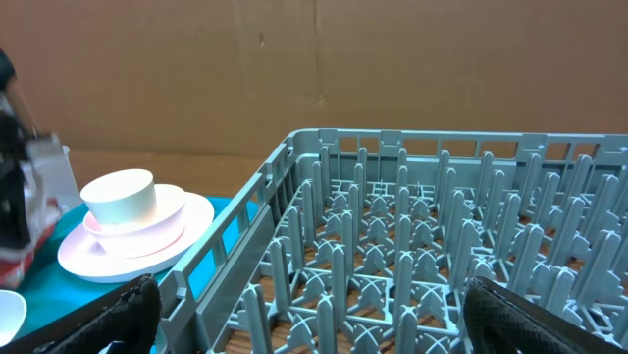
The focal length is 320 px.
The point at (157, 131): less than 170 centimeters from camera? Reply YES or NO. YES
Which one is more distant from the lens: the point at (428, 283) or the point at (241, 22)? the point at (241, 22)
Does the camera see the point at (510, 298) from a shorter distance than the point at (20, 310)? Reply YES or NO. YES
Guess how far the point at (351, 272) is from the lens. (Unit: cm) 30.1 centimeters
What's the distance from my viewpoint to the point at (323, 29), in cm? 54.3 centimeters
